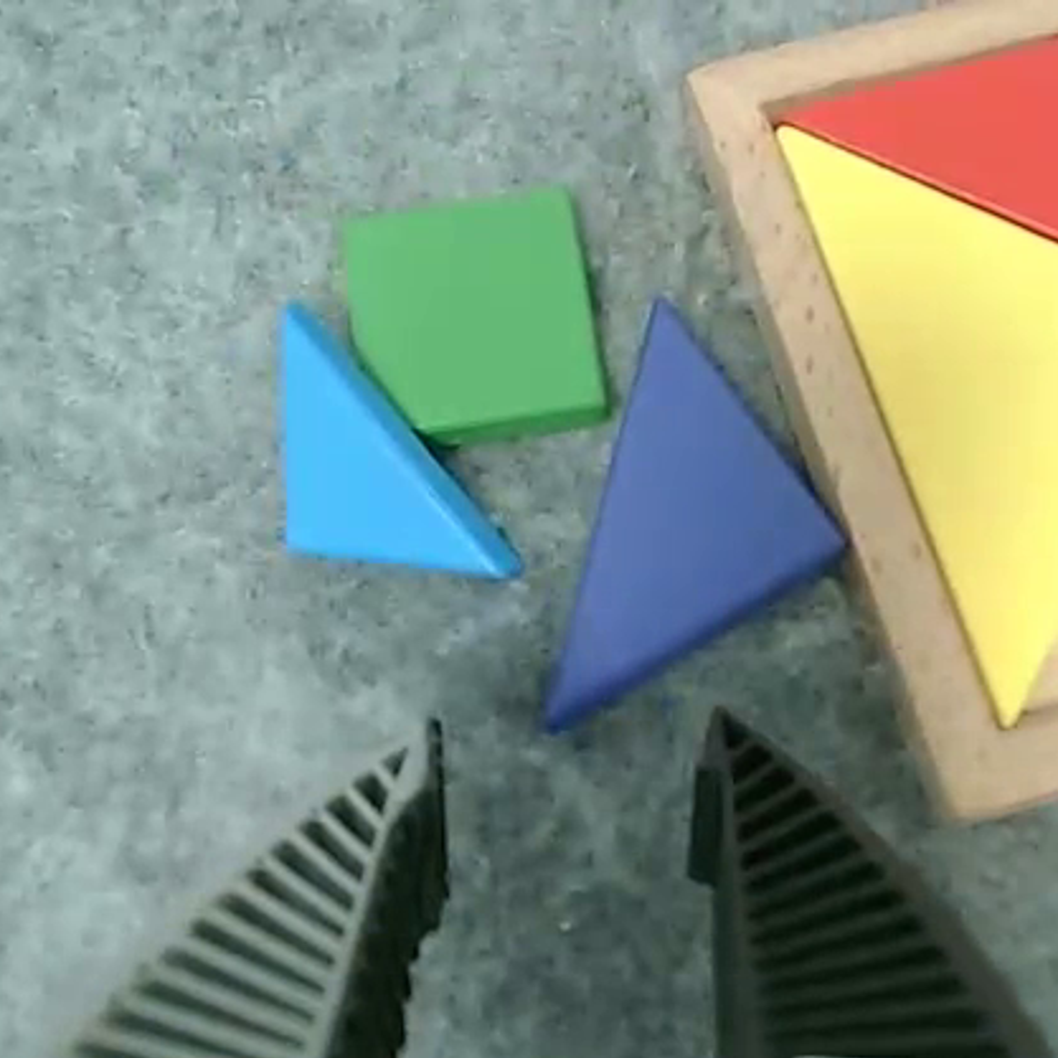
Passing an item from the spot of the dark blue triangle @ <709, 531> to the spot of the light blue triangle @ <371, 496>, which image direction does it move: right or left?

left

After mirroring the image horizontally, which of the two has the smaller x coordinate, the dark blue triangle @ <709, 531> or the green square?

the dark blue triangle

